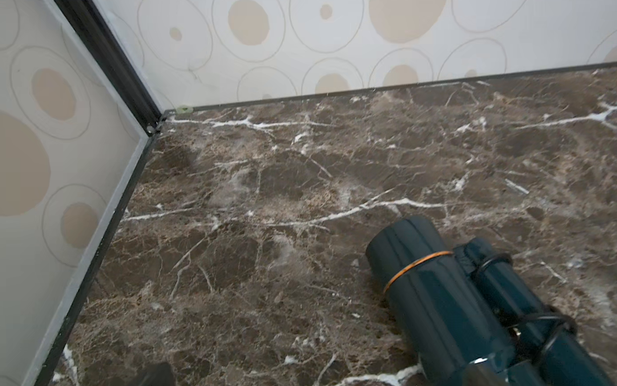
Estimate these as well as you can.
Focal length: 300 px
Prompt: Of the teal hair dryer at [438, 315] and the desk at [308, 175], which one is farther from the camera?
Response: The desk is the farther one.

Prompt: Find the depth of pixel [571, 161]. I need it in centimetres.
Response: Close to 33.6 centimetres.

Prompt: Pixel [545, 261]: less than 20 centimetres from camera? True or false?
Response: false

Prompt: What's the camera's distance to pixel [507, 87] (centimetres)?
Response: Roughly 42.6 centimetres from the viewpoint.

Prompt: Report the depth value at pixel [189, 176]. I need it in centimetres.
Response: Around 41.3 centimetres.

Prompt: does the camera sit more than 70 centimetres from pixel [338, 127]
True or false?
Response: false

